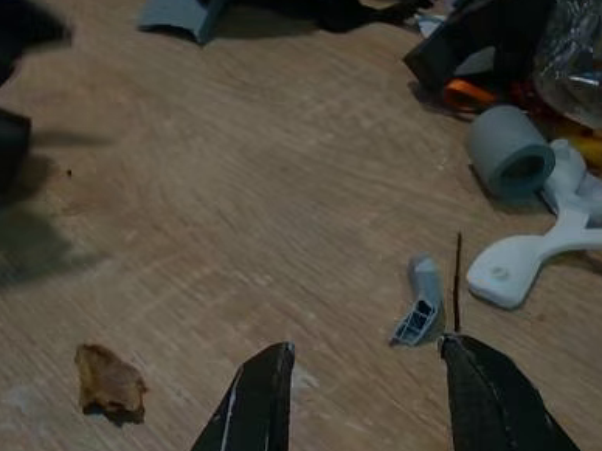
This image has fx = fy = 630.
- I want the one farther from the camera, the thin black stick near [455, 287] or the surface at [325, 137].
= surface at [325, 137]
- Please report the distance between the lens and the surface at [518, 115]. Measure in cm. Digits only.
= 29.5
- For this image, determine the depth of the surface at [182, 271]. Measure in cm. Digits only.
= 24.4
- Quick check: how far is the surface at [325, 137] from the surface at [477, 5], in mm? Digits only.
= 104
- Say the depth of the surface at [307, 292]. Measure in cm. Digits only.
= 23.5
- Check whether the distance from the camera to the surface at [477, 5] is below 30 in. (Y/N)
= Y
